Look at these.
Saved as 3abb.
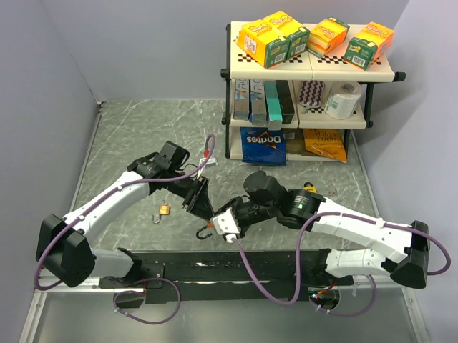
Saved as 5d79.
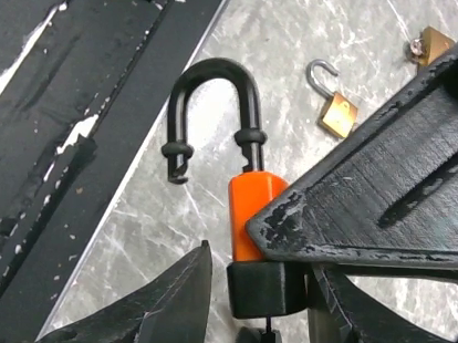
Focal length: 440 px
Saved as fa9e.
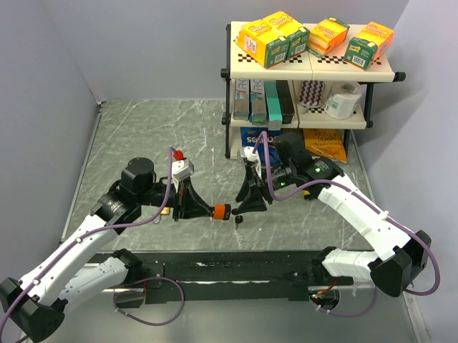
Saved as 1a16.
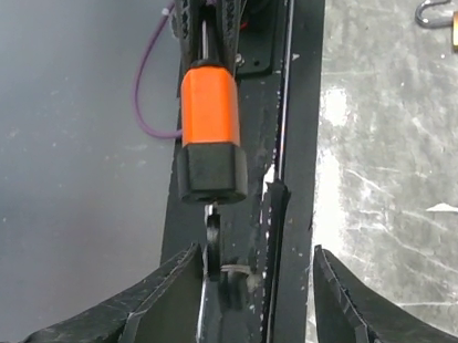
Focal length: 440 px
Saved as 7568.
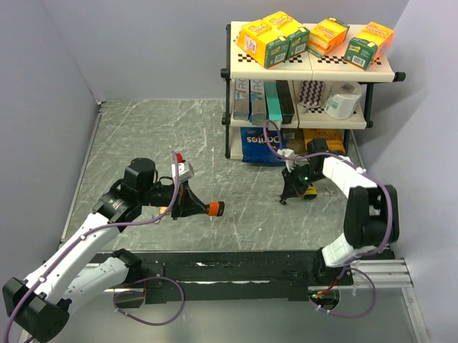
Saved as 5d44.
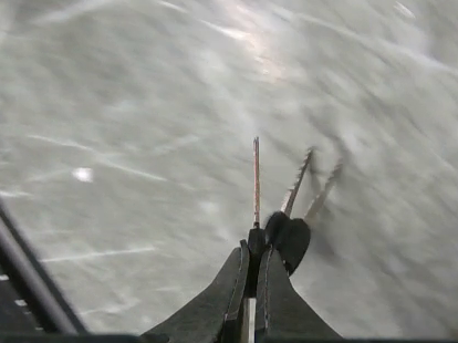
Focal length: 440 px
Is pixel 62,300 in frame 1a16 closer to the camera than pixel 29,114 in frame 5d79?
No
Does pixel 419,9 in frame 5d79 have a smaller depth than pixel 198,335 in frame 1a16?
No
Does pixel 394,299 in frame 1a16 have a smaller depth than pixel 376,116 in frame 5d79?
No
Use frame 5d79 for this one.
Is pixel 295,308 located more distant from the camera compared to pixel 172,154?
No
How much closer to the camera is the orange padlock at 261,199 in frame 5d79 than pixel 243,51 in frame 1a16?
36.5 centimeters
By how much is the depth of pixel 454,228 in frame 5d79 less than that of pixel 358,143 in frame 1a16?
29.9 centimeters
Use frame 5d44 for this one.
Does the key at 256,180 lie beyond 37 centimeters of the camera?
No
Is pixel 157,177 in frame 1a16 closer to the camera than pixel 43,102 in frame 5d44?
No
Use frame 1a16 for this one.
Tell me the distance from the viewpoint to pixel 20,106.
62.8 centimeters
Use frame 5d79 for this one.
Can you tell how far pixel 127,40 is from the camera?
35.5 centimeters
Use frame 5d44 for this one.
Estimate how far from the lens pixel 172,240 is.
23.1 centimeters
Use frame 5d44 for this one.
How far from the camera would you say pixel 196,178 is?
21.6 centimeters
